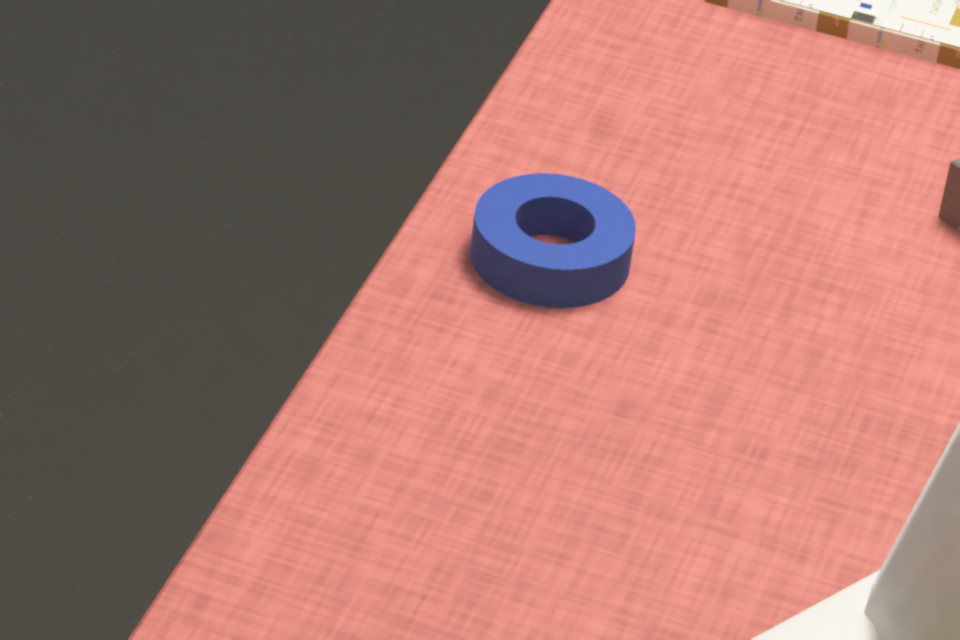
Q1. distance from camera to the spot at pixel column 937, row 109?
A) 1.48m
B) 1.01m
A1. A

Q2. What's the z-distance of the spot at pixel column 646, row 557 from the camera?
A) 1.23m
B) 0.28m
C) 2.57m
D) 0.59m
A2. A

Q3. Would you say the spot at pixel column 491, row 210 sits under 2m away from the camera?
A) No
B) Yes
A3. B

Q4. In this picture, how far from the camera is the spot at pixel column 619, row 268?
A) 2.82m
B) 1.34m
A4. B

Q5. Give me the depth of the spot at pixel column 581, row 274.
A) 0.83m
B) 0.52m
C) 2.13m
D) 1.33m
A5. D

Q6. Under 0.84m from the camera, the spot at pixel column 564, row 197?
A) Yes
B) No
A6. B

